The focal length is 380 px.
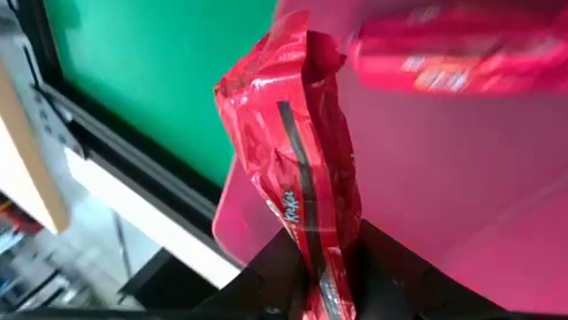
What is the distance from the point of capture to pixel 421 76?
145 mm

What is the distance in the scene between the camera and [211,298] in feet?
0.204

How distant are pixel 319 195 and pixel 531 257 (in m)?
0.173

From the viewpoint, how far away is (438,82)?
144 millimetres

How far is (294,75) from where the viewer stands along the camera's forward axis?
67 mm

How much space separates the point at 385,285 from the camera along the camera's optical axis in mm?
70

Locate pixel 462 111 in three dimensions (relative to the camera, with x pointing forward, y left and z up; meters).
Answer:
(0.168, -0.079, 0.021)

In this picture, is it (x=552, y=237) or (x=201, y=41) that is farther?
(x=201, y=41)

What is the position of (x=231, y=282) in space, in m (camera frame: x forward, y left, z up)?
(0.068, 0.010, -0.022)

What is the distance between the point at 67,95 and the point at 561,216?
0.372 metres

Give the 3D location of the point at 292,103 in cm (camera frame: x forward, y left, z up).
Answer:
(6.9, -0.2, 1.0)

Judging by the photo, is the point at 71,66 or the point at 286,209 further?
the point at 71,66

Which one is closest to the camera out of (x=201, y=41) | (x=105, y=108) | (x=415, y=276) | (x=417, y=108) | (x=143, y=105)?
(x=415, y=276)

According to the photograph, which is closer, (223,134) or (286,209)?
(286,209)

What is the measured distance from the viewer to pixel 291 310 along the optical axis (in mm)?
65

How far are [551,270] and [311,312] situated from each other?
0.166 m

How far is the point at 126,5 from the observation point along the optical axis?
0.244 m

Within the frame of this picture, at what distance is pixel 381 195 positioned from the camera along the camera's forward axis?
0.727 feet

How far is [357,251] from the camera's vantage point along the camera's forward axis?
0.087 m

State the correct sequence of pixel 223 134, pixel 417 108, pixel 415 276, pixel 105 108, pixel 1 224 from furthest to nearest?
pixel 1 224 → pixel 105 108 → pixel 223 134 → pixel 417 108 → pixel 415 276

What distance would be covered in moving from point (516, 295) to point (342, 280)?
0.598 feet

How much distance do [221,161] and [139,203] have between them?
183 millimetres
